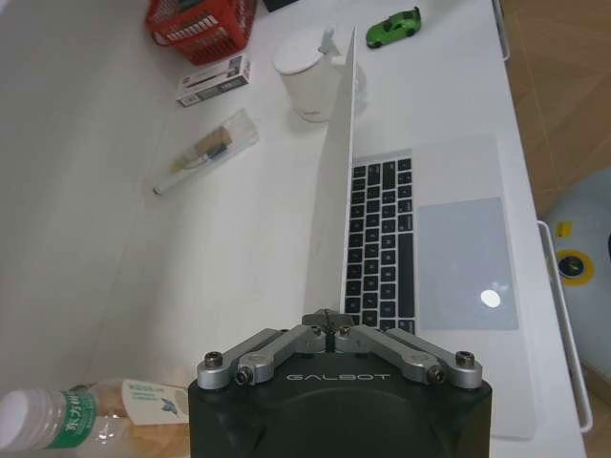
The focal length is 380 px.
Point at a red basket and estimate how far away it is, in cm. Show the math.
Pixel: (211, 31)
Opposite edges: (152, 32), (249, 32)
Apparent size = 249 - 152 = 97 px
Physical size ≈ 17.7 cm
Distance = focal length × physical size / apparent size = 380 × 17.7 / 97 = 69.3 cm
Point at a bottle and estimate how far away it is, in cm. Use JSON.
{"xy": [119, 417], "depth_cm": 31.7}
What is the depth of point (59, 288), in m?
0.509
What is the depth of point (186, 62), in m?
0.774
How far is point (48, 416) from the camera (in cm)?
27.4
